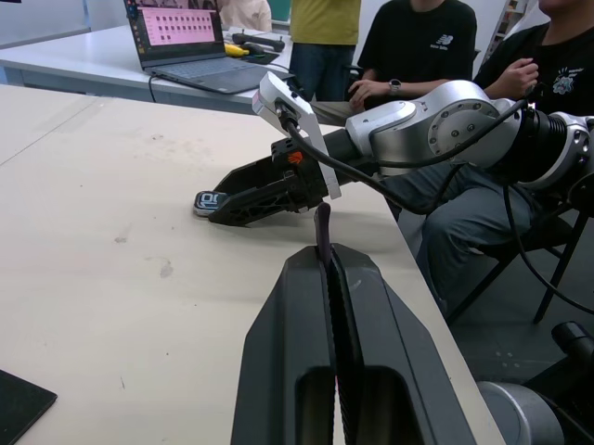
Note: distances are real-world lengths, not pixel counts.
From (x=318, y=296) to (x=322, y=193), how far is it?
243 millimetres

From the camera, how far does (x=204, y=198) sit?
13.10 inches

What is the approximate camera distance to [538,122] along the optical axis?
291 mm

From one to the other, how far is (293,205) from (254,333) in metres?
0.247

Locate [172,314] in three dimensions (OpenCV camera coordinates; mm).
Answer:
(-79, 60, 233)

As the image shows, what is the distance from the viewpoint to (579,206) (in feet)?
1.024

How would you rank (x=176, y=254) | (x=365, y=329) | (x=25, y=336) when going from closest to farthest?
1. (x=365, y=329)
2. (x=25, y=336)
3. (x=176, y=254)

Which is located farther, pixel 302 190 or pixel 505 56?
pixel 505 56

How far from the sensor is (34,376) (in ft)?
0.614

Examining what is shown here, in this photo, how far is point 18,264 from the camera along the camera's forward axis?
0.250m

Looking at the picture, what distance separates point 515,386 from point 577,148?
22.0 cm

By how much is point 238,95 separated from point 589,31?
0.881 metres

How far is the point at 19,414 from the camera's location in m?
0.167

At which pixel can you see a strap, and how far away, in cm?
[323,228], 9.9 cm

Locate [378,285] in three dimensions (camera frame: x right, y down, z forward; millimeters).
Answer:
(17, 13, 75)

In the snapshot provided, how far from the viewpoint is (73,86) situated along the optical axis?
0.859 meters

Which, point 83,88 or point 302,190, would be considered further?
point 83,88

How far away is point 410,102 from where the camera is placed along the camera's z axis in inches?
12.41
